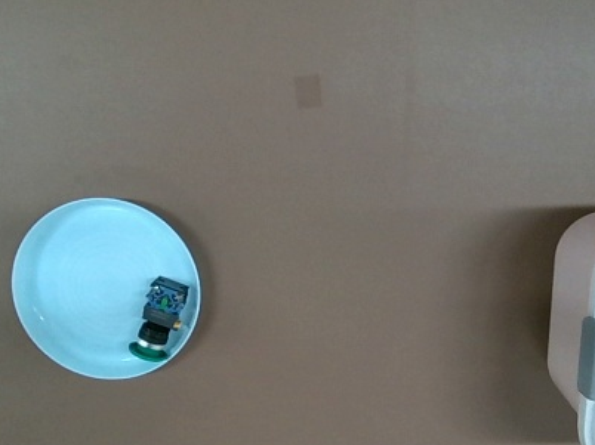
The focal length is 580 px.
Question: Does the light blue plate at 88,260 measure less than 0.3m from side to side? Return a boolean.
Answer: true

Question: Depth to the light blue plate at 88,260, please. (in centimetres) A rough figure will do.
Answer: 57

